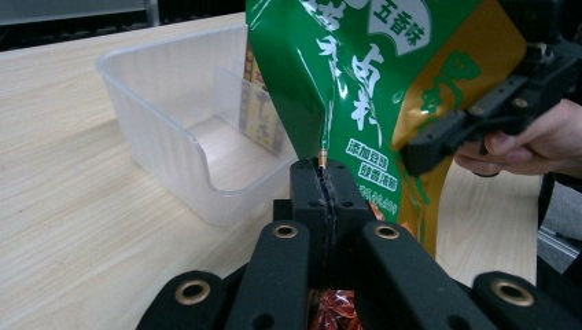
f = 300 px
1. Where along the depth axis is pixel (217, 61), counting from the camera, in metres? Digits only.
0.313
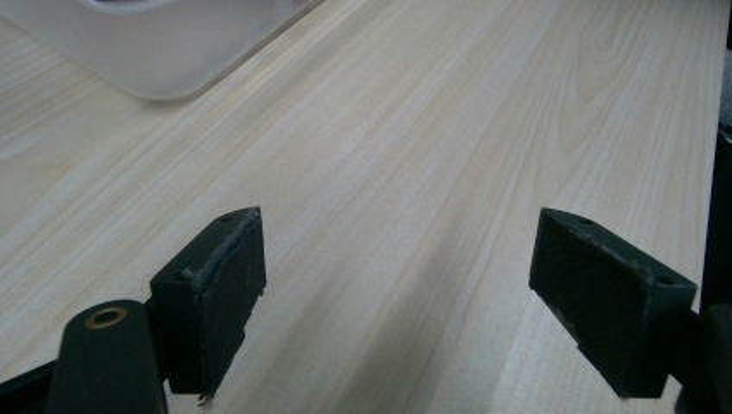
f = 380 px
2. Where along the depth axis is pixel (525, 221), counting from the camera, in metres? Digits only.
0.158
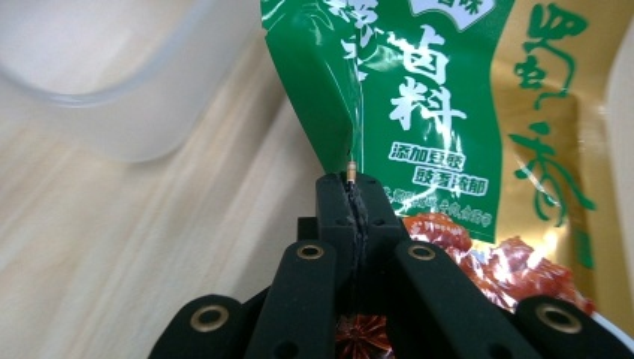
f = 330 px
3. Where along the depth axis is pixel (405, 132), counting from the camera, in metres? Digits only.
0.115
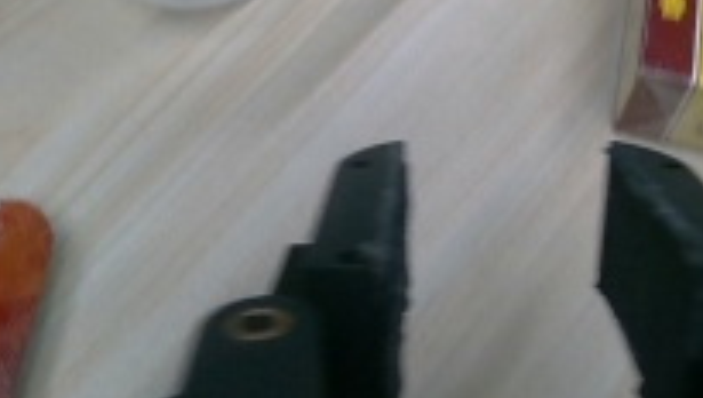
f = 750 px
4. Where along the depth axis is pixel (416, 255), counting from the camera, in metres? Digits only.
0.155
